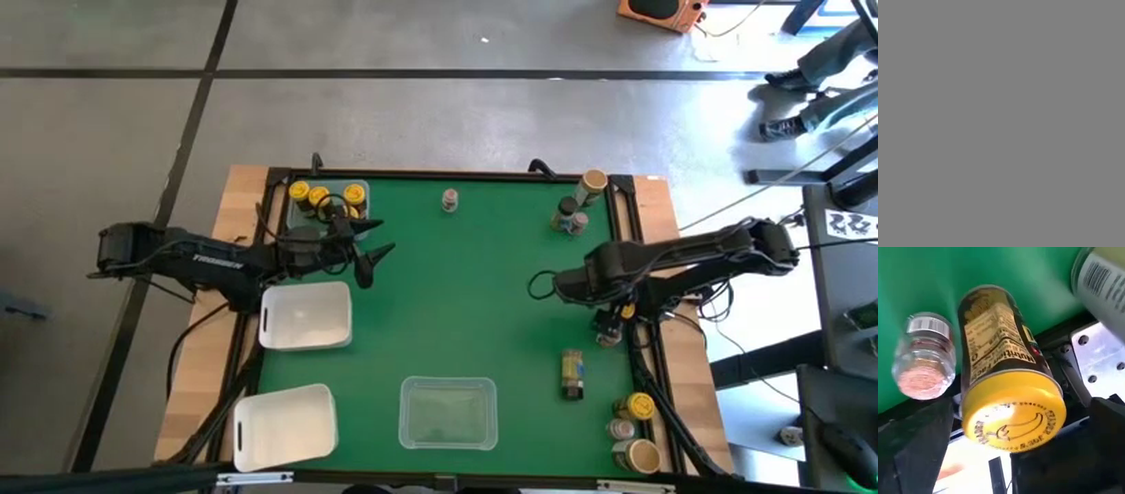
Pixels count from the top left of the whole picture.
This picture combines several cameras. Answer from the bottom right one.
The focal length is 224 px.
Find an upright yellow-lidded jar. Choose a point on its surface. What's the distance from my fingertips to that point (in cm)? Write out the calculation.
Where the fingertips would meet: at (1022, 408), depth ≈ 10.9 cm
Upright yellow-lidded jar: at (1012, 405), depth ≈ 9.1 cm
Ahead = object depth - fingertip depth = 9.1 - 10.9 = -1.8 cm
Right of the fingertips ≈ -0.6 cm
Down from the fingertips ≈ -0.4 cm
Distance = sqrt(ahead^2 + right^2 + down^2) = sqrt((-1.8)^2 + (-0.6)^2 + (-0.4)^2) = 1.9 cm
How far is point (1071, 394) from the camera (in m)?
0.16
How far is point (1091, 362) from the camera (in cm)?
20.1
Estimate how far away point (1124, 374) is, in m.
0.22
